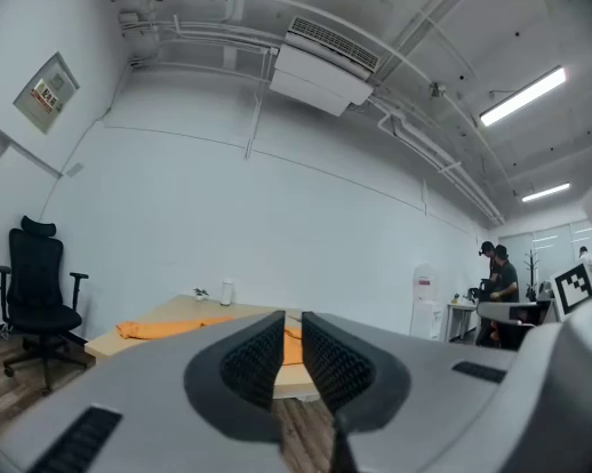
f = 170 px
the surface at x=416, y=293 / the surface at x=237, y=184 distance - 2450 millimetres
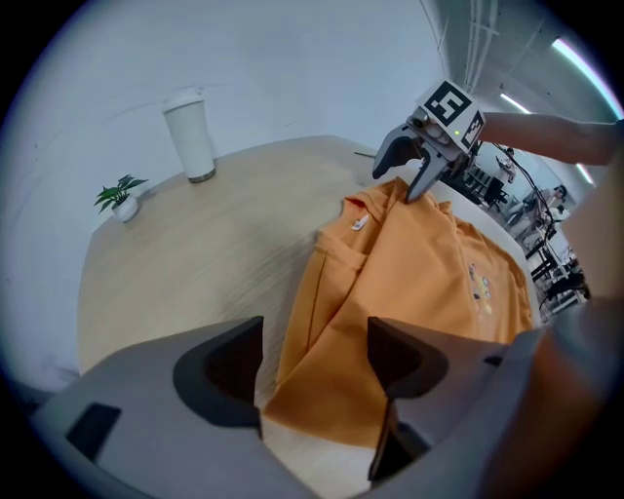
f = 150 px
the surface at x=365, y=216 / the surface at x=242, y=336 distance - 202 millimetres
